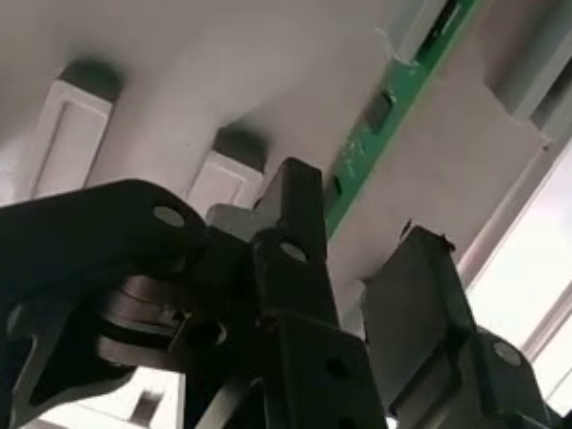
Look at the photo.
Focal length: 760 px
<question>Please tell me the depth of point (494, 351) as seen from the camera.</question>
<answer>12.2cm</answer>
<question>What is the true 3D distance from point (88, 171) to point (333, 272)?</question>
<answer>8.5cm</answer>
<question>Distance from camera to point (333, 272) minus distance to point (87, 324): what is it?</question>
<answer>14.8cm</answer>
<question>How big is the depth gap between point (88, 171) and point (467, 2)?</question>
<answer>4.0cm</answer>
<question>Is the distance from the camera to point (389, 31) greater than the distance to point (152, 276)?</question>
<answer>Yes</answer>
<question>Distance from point (467, 2) to point (389, 31)?</question>
<answer>3.0cm</answer>
